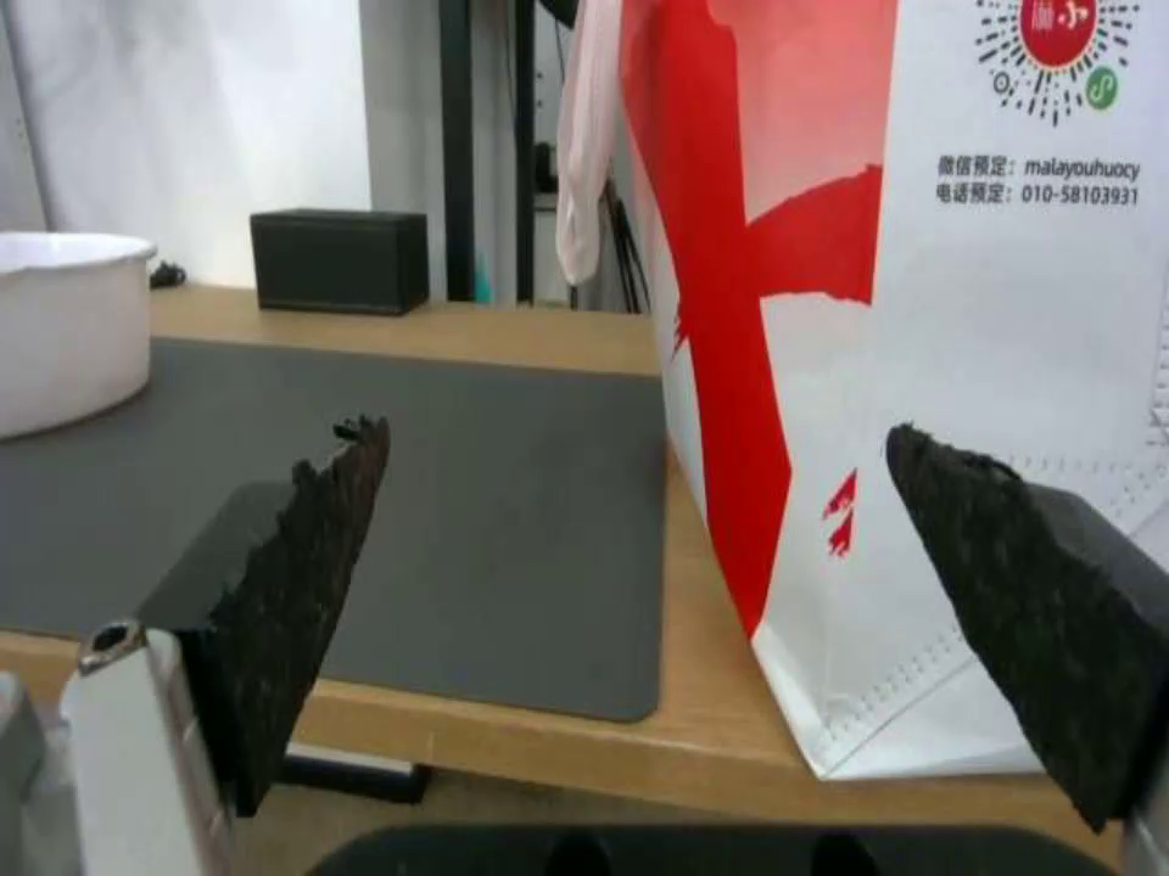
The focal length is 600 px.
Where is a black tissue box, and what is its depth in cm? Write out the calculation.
Location: (323, 259)
Opposite edges: (253, 258), (427, 264)
Apparent size = sqrt((427 - 253)**2 + (264 - 258)**2) = 174 px
True size ~ 23.0 cm
Depth = focal length * true size / apparent size = 600 * 23.0 / 174 = 79.3 cm
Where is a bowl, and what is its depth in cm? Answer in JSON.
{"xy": [74, 290], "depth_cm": 43.0}
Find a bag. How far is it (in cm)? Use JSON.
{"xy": [902, 202], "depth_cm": 18.8}
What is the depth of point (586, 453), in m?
0.474
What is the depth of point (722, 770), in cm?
25.7
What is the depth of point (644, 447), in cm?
48.8
